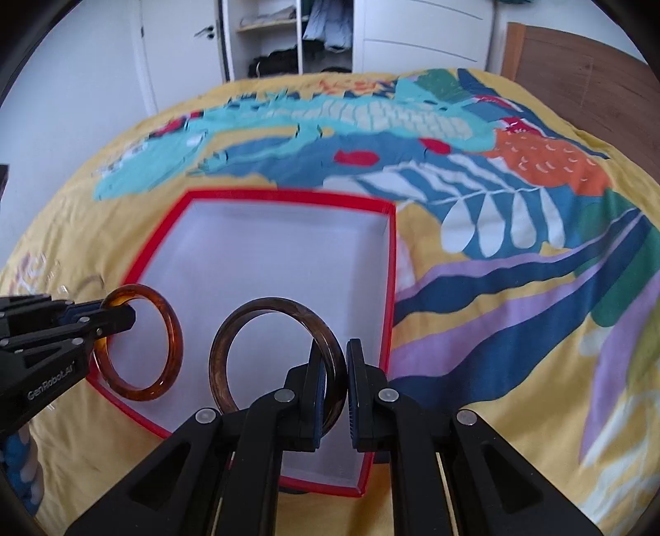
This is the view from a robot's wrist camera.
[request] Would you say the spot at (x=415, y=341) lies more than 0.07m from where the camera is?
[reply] yes
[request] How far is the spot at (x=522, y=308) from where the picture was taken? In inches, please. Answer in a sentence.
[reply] The spot at (x=522, y=308) lies at roughly 6.5in from the camera.
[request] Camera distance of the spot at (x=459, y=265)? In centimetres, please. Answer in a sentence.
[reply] From the viewpoint of this photo, the spot at (x=459, y=265) is 19.7cm away.
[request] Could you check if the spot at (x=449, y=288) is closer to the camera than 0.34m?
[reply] yes
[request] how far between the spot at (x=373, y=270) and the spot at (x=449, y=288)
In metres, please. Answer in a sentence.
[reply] A string stretched from the spot at (x=373, y=270) to the spot at (x=449, y=288) would measure 0.062m.
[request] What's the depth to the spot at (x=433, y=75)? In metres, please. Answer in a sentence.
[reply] The distance between the lens and the spot at (x=433, y=75) is 0.611m.
